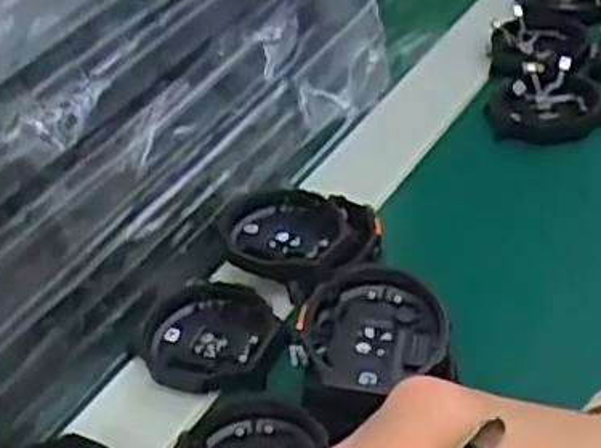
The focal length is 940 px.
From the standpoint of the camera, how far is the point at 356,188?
538mm

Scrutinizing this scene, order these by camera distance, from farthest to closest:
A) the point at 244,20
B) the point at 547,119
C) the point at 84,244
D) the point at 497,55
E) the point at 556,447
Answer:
the point at 497,55
the point at 547,119
the point at 244,20
the point at 84,244
the point at 556,447

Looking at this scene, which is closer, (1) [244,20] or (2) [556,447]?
(2) [556,447]

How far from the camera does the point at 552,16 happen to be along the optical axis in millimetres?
512

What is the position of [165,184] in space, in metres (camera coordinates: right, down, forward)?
(-0.051, -0.015, 0.363)

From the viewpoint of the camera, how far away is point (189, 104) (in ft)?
1.200

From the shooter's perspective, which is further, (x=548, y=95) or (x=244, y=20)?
(x=548, y=95)

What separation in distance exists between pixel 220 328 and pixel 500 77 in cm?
20.8

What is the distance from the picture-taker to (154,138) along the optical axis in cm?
35.7

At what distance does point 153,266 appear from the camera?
0.396 meters

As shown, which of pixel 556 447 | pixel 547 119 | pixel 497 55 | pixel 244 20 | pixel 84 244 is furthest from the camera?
pixel 497 55

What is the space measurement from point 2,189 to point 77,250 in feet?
0.129

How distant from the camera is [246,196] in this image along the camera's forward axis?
0.401 metres

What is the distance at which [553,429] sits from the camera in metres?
0.226

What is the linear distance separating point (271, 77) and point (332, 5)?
3.47 inches

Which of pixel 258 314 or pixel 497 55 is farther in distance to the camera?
pixel 497 55

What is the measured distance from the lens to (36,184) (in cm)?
31.8

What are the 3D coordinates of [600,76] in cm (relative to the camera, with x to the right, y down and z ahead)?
(14.5, -7.2, 45.1)

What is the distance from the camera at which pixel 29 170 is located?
31.3cm

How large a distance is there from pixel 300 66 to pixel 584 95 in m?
0.136

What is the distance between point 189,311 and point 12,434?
0.077m

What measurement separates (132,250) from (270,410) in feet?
0.300

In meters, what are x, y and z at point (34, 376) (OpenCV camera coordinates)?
(-0.094, 0.054, 0.340)
